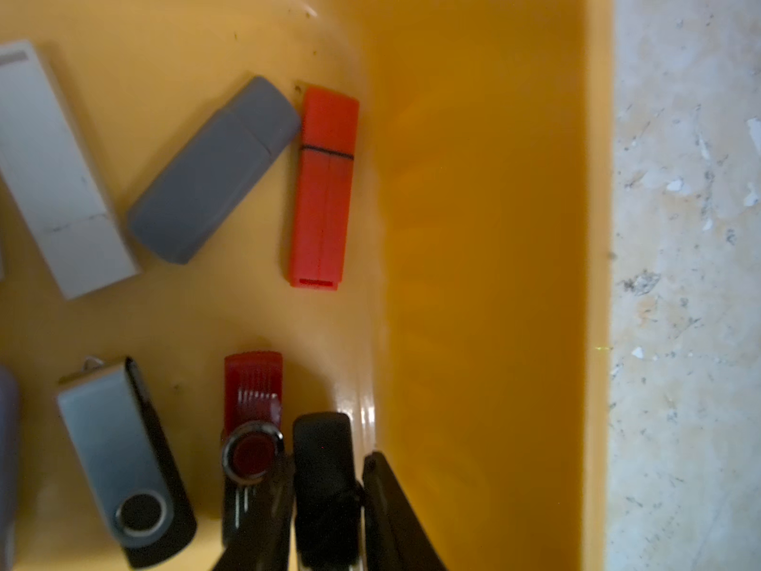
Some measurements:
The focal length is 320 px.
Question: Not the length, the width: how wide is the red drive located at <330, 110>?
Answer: 1.6 cm.

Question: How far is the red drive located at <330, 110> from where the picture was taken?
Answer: 9.5 cm.

